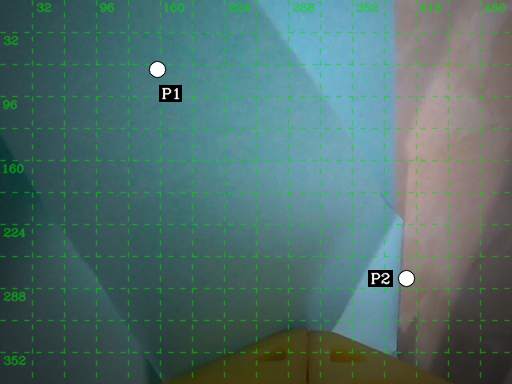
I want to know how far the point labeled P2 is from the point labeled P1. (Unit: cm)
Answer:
About 8 cm.
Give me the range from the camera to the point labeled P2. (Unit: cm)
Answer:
About 11 cm.
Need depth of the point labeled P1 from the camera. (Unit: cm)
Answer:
About 6 cm.
